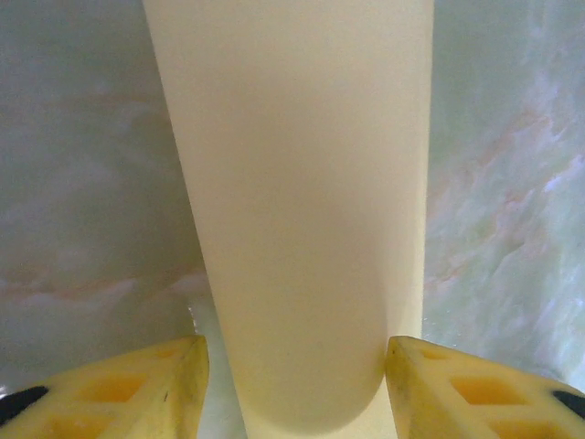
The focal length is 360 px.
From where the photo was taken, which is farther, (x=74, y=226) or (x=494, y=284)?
(x=494, y=284)

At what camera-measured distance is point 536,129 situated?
0.16 metres

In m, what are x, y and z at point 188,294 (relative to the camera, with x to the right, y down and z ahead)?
(-0.027, 0.019, 0.092)

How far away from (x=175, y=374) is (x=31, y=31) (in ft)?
0.23

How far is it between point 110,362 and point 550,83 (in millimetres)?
190

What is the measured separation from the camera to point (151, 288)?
8.7cm

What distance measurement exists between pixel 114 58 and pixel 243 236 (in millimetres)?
48

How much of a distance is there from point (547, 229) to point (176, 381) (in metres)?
0.20

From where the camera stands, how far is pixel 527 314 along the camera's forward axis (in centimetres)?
20.5

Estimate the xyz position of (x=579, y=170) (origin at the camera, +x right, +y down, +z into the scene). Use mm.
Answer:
(153, -26, 189)

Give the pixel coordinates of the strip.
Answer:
(297,384)

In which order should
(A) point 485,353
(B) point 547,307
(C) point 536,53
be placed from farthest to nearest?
(B) point 547,307
(A) point 485,353
(C) point 536,53

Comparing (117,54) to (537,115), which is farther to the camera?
(537,115)

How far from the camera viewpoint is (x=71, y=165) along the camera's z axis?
0.07 metres

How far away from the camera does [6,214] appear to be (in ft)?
0.22

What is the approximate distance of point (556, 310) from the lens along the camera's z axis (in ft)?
0.74

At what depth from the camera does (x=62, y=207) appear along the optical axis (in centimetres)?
7.3

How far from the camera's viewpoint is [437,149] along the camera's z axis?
0.13 m
